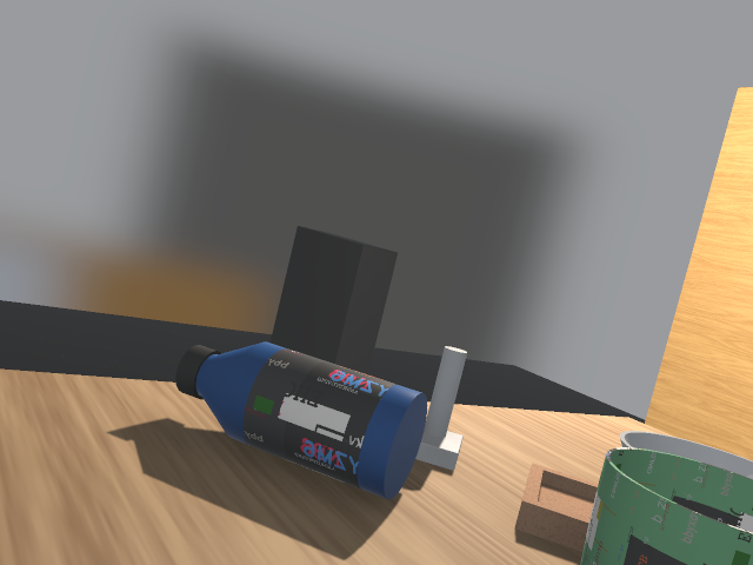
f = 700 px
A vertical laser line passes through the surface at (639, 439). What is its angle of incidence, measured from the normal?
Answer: 59°
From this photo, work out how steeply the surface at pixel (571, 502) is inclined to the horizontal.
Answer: 0°
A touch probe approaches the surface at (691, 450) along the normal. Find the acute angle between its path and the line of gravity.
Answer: 57°
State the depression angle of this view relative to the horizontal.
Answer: 4°
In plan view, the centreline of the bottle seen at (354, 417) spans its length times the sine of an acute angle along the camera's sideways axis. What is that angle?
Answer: 70°
